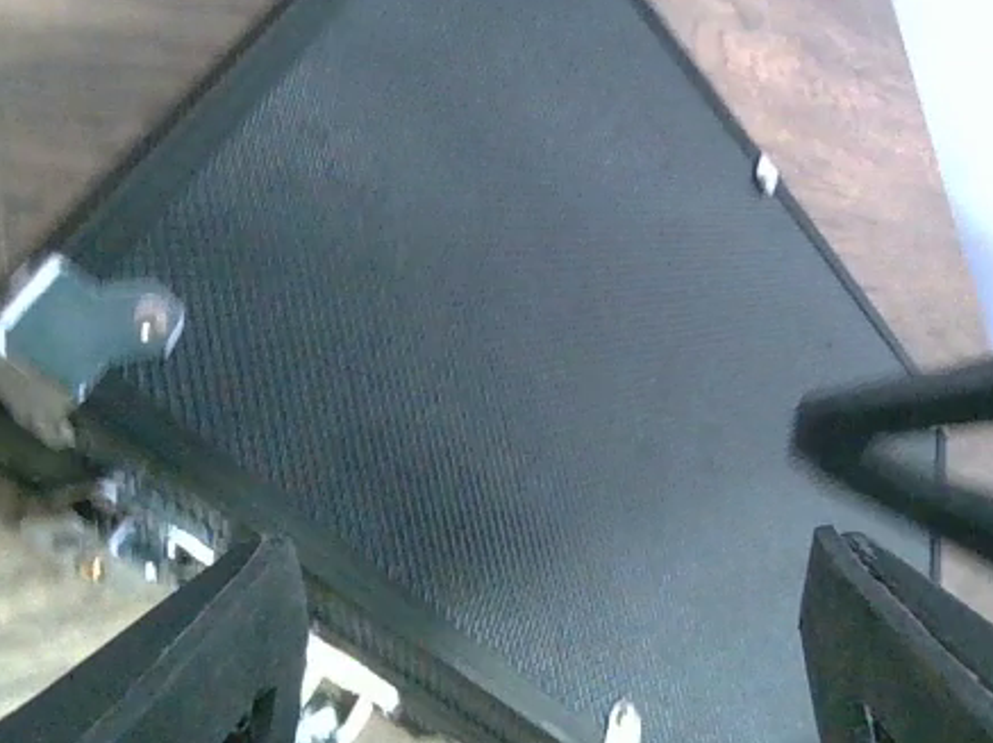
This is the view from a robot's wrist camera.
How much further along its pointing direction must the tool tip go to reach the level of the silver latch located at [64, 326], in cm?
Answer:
approx. 4.4 cm
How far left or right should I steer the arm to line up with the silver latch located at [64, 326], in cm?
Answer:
left 7.3 cm
